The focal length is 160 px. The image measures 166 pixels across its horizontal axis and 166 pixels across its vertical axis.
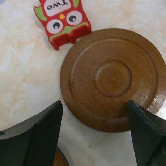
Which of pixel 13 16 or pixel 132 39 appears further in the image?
pixel 13 16

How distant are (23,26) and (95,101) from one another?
0.130 m

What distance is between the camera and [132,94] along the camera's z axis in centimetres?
15.2

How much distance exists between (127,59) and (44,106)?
10.2 cm

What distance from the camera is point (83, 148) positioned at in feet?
0.512

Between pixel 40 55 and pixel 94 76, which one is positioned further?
pixel 40 55

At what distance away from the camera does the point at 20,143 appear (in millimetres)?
71

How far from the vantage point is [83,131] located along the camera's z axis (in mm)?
160

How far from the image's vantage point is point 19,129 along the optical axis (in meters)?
0.082

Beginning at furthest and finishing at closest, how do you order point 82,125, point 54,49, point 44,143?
point 54,49
point 82,125
point 44,143

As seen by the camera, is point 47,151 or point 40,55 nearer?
point 47,151

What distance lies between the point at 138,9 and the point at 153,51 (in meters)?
0.060

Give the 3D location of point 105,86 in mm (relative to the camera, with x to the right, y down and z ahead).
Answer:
(23, 4, 159)

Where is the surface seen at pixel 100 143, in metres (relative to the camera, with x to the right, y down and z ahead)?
(0.018, 0.060, 0.155)

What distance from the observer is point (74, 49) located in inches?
6.66

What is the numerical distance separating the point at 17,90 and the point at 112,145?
11.8cm

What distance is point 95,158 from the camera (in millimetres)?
152

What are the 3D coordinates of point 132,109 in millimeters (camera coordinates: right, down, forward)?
(42, 22, 131)

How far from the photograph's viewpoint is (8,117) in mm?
176

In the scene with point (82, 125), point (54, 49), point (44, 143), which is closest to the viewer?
point (44, 143)

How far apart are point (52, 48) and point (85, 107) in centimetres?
8.2

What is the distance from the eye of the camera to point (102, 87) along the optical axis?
15.9 centimetres

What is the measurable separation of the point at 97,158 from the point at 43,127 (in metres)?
0.080
